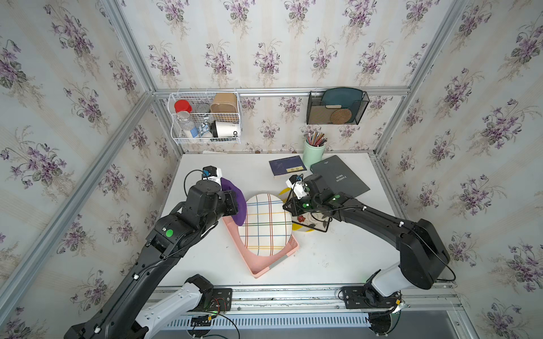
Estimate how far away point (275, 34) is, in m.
0.822
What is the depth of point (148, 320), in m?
0.476
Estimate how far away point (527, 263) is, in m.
0.559
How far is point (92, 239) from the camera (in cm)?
66.5
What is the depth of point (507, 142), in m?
0.603
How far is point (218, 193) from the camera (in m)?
0.469
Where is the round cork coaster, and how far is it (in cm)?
(339, 116), 99.6 cm
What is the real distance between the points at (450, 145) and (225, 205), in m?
0.863
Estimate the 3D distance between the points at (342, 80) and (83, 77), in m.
0.977
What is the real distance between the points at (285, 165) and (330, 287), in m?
0.627
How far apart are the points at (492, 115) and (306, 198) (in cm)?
63.3
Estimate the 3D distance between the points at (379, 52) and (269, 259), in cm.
96.7
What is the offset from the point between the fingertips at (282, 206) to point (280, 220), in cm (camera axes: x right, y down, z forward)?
-1.0, 5.8, 0.7
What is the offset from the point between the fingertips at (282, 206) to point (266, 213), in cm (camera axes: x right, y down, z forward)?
-6.5, 3.4, 2.9
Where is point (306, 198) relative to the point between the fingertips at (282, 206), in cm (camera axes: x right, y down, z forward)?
8.0, -4.5, -9.9
